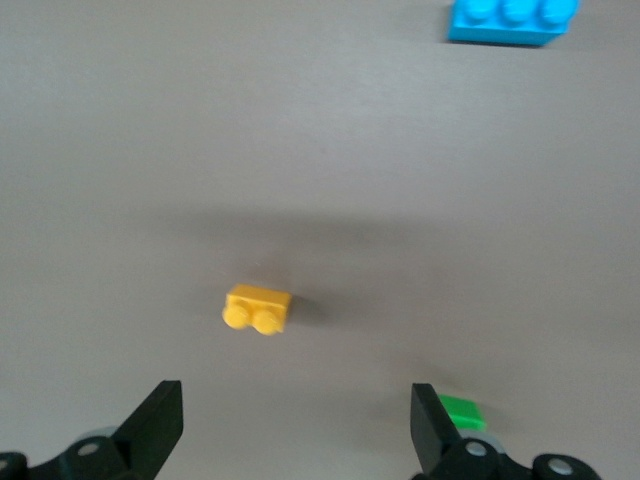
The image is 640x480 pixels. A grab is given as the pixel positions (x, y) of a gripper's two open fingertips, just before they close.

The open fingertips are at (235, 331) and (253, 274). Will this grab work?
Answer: Yes

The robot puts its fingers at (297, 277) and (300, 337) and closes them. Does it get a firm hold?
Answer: No

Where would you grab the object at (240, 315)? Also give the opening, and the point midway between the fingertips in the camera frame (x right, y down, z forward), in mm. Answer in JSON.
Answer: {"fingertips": [[224, 286], [295, 313]], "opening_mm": 83, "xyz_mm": [-68, 60, 421]}

